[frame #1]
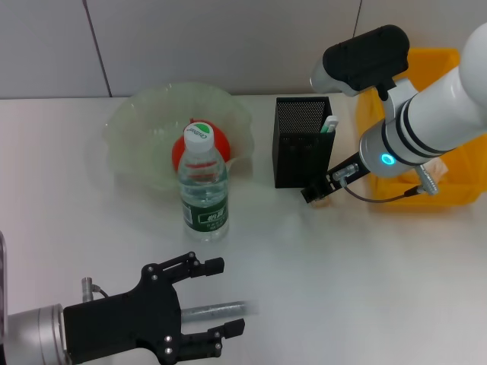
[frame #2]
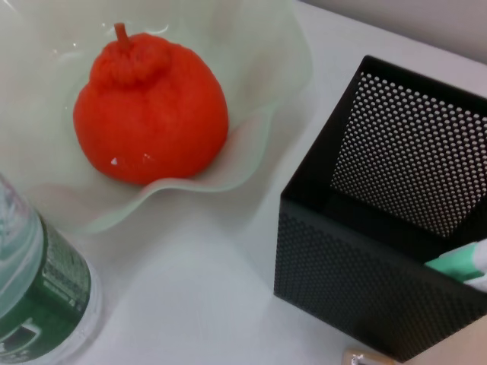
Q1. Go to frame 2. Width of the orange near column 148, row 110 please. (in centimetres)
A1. about 8.0cm

